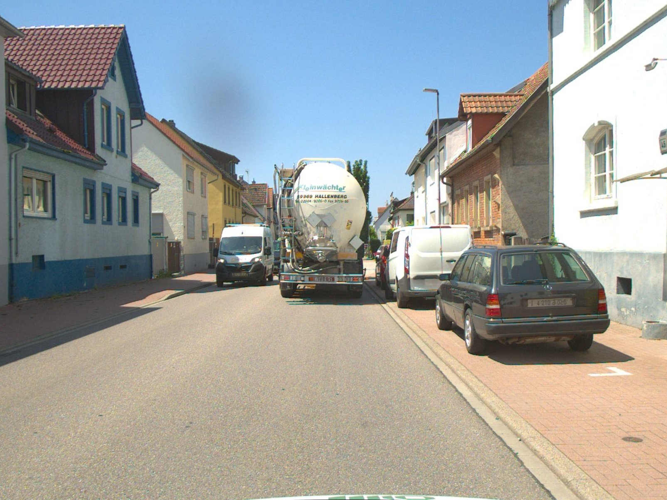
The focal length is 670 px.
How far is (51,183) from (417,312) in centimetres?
1246

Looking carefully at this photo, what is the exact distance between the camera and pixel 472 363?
8.65 m

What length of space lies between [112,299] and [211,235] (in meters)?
33.5

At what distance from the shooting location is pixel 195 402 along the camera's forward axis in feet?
21.9

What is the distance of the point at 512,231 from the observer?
2103cm

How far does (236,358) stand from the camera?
366 inches

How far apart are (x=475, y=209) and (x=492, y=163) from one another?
11.4 feet

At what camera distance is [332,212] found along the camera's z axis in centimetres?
1802

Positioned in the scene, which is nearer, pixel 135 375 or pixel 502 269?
pixel 135 375

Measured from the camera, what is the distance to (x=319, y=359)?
9237 mm

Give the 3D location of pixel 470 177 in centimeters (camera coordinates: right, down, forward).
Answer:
(545, -274, 2665)

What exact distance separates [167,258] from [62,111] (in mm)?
12735

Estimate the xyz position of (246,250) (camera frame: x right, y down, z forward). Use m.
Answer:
(-3.71, 0.03, 28.70)

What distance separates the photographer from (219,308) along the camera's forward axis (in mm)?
17222

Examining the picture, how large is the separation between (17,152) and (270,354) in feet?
38.7

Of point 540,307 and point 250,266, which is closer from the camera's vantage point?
point 540,307

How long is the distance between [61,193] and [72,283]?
2910 millimetres

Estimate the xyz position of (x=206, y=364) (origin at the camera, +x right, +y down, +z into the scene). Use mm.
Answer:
(-1652, 1422, 8818)

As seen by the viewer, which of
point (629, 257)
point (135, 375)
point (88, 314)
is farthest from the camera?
point (88, 314)

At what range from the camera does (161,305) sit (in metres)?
19.1

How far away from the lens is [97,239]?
24.7m

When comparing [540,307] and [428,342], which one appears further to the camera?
[428,342]

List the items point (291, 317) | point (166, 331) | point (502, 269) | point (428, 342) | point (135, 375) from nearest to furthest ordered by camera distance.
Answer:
point (135, 375)
point (502, 269)
point (428, 342)
point (166, 331)
point (291, 317)
